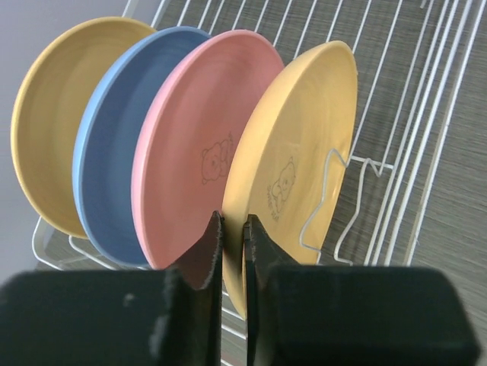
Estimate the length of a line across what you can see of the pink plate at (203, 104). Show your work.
Real span ≈ 15.7 cm
Opposite edges: (143, 251), (242, 29)
Apparent span = √((242 - 143)² + (251 - 29)²) = 243 px
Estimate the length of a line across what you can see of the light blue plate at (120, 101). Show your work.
Real span ≈ 15.0 cm
Opposite edges: (98, 248), (158, 32)
Apparent span = √((158 - 98)² + (248 - 32)²) = 224 px
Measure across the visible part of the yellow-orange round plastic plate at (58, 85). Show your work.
Real span ≈ 15.2 cm
Opposite edges: (36, 210), (101, 18)
Apparent span = √((101 - 36)² + (210 - 18)²) = 203 px
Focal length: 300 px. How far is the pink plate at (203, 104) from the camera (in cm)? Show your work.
Depth = focal length × real span / apparent span = 300 × 15.7 / 243 = 19.4 cm
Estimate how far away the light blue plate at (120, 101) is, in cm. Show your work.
Depth = focal length × real span / apparent span = 300 × 15.0 / 224 = 20.1 cm
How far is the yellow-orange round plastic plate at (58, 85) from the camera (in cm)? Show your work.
Depth = focal length × real span / apparent span = 300 × 15.2 / 203 = 22.5 cm
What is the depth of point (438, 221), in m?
0.277
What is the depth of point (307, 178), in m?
0.230
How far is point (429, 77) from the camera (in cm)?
27.6
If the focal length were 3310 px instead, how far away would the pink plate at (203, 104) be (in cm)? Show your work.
Depth = focal length × real span / apparent span = 3310 × 15.7 / 243 = 213.9 cm
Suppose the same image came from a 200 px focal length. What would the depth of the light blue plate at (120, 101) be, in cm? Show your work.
Depth = focal length × real span / apparent span = 200 × 15.0 / 224 = 13.4 cm
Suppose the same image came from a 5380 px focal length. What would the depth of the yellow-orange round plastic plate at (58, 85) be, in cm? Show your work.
Depth = focal length × real span / apparent span = 5380 × 15.2 / 203 = 402.8 cm
